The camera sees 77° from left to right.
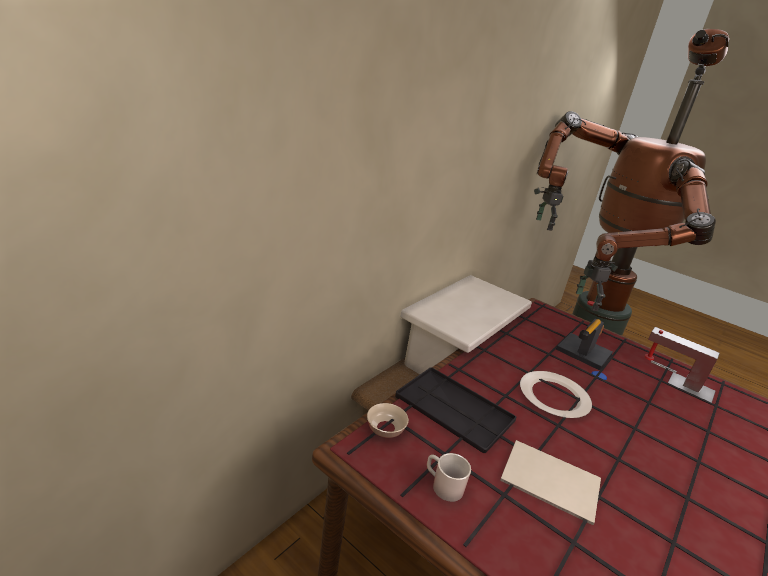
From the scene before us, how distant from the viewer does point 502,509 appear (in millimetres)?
1296

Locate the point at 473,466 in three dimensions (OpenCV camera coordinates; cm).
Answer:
(26.5, 52.8, 141.8)

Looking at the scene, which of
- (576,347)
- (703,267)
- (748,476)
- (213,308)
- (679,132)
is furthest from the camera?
(703,267)

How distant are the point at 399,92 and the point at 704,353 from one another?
4.957 feet

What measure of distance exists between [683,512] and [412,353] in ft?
3.756

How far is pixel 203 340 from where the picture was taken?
1.302 meters

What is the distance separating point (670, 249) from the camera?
5.295m

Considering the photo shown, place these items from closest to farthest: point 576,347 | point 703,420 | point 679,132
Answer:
point 703,420 < point 576,347 < point 679,132

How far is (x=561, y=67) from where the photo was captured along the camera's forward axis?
93.60 inches

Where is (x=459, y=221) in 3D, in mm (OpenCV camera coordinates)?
(343, -302, 2180)

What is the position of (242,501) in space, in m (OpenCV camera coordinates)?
(-0.511, 0.770, 1.731)

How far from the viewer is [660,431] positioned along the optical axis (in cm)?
167.1

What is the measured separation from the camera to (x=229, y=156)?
3.755 ft

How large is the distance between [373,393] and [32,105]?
1.535 m

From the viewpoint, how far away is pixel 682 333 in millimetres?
4029

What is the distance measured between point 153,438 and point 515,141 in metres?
1.954

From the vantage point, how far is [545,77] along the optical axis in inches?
89.91

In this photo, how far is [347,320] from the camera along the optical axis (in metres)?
1.797

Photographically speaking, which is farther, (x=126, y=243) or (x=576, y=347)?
(x=576, y=347)

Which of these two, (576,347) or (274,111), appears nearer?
(274,111)

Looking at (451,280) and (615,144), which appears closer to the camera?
(451,280)

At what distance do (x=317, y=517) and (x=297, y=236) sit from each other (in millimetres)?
1305

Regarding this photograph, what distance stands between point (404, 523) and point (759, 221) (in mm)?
5208
